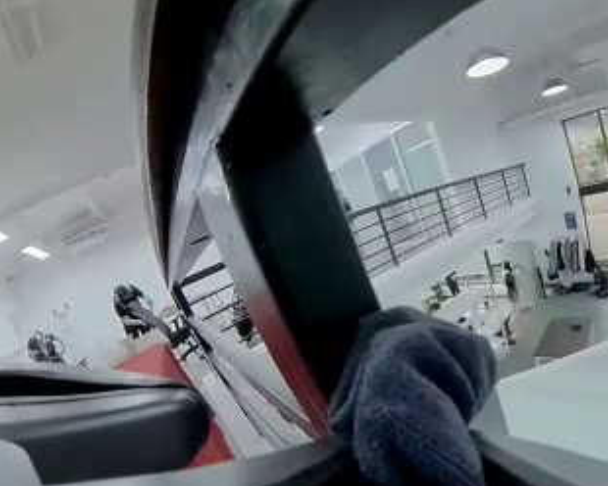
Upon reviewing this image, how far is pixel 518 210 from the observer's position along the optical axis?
15.615 feet

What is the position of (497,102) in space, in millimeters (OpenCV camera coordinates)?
(3761, -3189, 5160)

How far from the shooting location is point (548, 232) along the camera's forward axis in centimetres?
532.7

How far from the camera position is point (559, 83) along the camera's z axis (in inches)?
134.43

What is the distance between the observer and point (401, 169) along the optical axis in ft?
17.499

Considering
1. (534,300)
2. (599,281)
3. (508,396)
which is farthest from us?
(534,300)

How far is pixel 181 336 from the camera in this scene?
3.923 metres

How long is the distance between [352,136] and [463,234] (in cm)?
315.5

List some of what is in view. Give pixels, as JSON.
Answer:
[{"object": "black post", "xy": [287, 234]}, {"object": "dark blue-grey cloth", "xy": [412, 390]}]

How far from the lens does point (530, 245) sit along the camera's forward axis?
5768 millimetres

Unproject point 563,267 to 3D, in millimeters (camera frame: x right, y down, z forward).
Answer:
(5719, 396, 4895)

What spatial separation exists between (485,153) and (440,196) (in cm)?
214.6

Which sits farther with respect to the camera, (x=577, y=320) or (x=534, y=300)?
(x=534, y=300)

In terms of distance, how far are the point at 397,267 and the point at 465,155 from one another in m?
2.916

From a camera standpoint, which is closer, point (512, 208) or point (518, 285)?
point (512, 208)

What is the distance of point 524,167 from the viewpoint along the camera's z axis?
550.8 cm

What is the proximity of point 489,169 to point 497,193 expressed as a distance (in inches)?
20.74

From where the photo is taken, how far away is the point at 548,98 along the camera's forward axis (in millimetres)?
4448
